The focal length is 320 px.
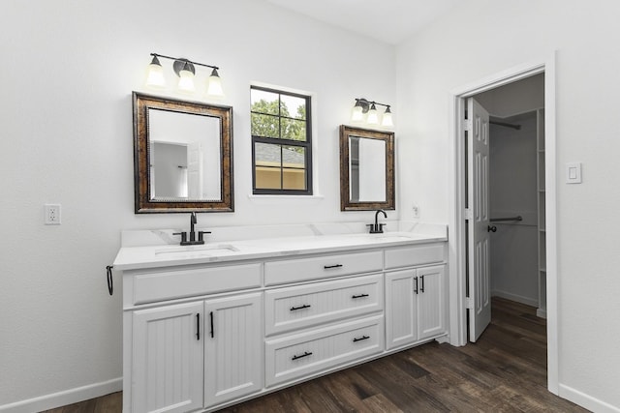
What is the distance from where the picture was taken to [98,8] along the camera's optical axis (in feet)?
6.47

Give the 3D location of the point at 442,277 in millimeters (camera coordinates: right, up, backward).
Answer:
(1055, -564, -2590)

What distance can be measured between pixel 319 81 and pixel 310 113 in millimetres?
275

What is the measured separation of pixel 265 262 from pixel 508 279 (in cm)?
320

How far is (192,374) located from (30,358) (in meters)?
0.97

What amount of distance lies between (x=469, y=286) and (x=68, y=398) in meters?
2.83

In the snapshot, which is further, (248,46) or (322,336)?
(248,46)

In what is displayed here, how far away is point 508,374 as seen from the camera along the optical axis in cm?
212

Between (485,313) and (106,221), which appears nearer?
(106,221)

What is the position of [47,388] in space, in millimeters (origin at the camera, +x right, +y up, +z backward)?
(-1484, -1032, -1839)

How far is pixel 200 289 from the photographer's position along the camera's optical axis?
166cm

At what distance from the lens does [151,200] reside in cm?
207

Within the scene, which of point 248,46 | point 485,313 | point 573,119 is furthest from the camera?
point 485,313

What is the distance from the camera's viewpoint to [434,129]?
2.74 m

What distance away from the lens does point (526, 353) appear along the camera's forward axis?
7.90 ft

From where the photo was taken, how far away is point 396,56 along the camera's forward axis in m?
3.15

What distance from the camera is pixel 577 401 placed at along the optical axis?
71.6 inches

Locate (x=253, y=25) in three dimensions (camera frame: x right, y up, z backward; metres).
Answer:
(-0.43, 1.37, -2.45)

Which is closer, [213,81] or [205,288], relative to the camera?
[205,288]

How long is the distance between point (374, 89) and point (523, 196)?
6.89ft

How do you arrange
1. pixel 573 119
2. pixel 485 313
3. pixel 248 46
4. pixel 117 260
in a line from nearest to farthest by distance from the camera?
pixel 117 260 → pixel 573 119 → pixel 248 46 → pixel 485 313

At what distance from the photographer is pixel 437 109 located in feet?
8.92

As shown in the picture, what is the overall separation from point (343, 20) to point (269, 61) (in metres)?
0.79
